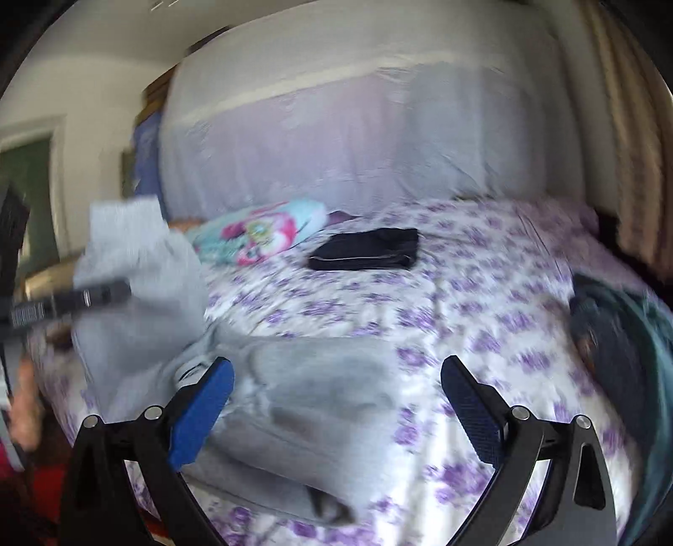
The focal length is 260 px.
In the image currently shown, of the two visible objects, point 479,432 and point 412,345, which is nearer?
point 479,432

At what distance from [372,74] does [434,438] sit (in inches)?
42.03

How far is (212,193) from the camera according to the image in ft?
3.538

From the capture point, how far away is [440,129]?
703 millimetres

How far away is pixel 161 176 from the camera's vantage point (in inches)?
42.03

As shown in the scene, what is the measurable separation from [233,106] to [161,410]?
48.86 inches

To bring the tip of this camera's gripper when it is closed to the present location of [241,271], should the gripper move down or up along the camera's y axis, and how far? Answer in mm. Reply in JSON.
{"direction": "up", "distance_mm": 73}

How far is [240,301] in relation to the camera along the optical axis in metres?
0.481

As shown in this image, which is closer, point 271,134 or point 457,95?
point 457,95

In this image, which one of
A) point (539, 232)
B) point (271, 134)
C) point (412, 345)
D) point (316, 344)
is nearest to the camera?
point (316, 344)

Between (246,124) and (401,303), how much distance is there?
100.7 cm

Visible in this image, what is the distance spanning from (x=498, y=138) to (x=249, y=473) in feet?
3.281

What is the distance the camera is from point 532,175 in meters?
0.644

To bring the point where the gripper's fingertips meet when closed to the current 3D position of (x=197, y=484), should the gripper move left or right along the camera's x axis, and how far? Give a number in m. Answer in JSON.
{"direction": "left", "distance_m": 0.113}

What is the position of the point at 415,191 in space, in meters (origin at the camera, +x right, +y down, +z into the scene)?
(0.267, -0.327, 0.823)

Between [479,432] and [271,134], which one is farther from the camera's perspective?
[271,134]

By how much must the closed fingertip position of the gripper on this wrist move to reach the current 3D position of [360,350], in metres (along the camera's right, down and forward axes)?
(0.018, 0.018, 0.088)

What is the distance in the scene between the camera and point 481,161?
68.6cm

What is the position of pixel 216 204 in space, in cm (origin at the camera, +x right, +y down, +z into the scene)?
(-58.5, -39.5, 110.8)

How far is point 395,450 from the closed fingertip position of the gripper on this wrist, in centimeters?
11.4

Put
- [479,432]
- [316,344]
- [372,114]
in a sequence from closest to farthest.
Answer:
[479,432], [316,344], [372,114]

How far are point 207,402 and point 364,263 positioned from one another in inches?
20.81

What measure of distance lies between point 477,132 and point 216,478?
0.999 metres

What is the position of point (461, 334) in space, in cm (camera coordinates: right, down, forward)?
(16.7, 6.4, 31.9)

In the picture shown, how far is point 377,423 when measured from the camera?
0.178 metres

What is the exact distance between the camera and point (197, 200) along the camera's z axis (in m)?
1.110

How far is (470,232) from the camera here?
26.98 inches
